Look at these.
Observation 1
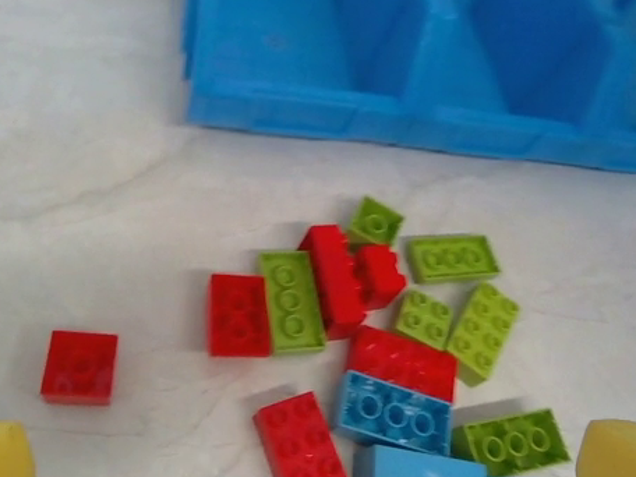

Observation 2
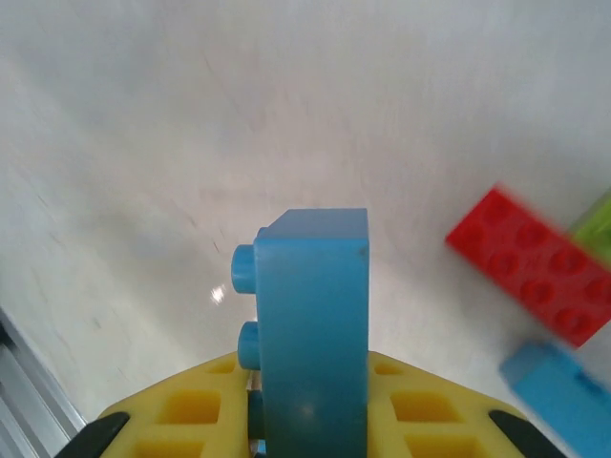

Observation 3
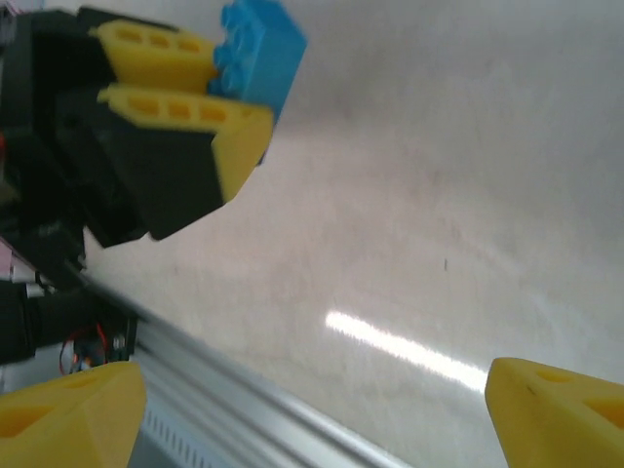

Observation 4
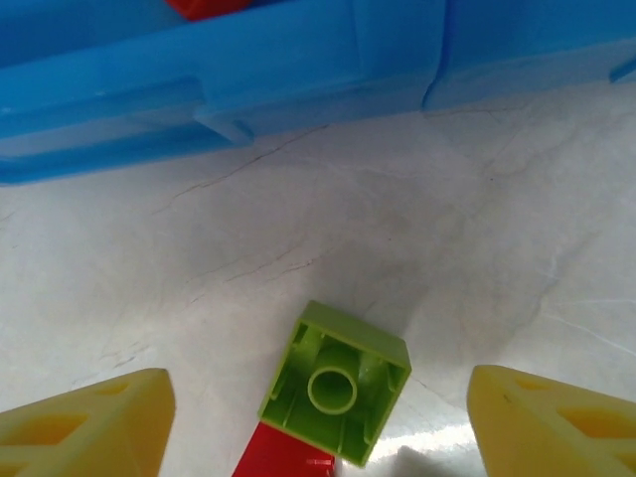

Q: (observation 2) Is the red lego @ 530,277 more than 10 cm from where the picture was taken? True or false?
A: True
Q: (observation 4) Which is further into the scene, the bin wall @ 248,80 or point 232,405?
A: Point 232,405, by depth.
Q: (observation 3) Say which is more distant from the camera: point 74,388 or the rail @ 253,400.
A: It's the rail @ 253,400.
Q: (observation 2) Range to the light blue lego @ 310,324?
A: It's roughly 6.4 cm from the lens.
